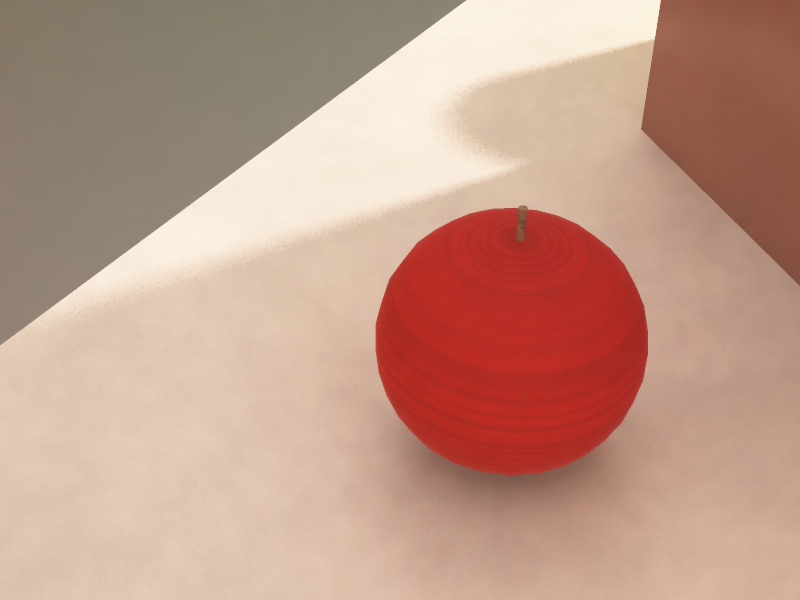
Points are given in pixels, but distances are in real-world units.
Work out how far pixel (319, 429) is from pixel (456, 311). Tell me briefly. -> Best guess: 7.7 cm.
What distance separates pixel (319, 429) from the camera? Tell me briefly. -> The camera is 40.2 cm from pixel (319, 429).
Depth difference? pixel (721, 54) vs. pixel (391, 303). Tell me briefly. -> Roughly 11.4 cm.
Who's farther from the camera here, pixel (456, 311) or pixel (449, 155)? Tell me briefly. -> Pixel (449, 155) is deeper.
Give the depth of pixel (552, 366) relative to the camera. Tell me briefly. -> 34.3 cm, roughly.
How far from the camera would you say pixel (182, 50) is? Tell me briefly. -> Estimated at 248.8 cm.
